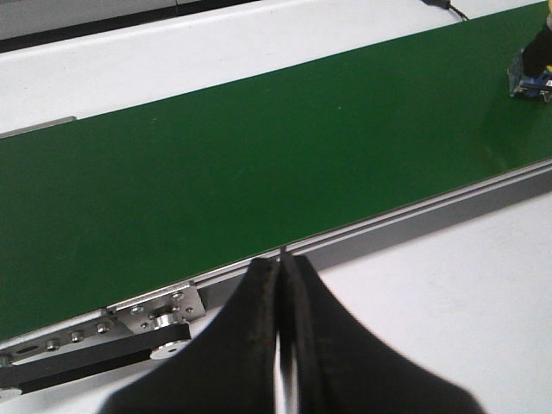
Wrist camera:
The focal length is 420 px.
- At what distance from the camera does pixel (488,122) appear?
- 13 inches.
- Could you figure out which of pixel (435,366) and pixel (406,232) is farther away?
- Pixel (406,232).
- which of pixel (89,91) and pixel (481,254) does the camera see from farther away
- Pixel (89,91).
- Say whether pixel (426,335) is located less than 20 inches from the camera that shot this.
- Yes.
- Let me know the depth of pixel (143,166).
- 12 inches.
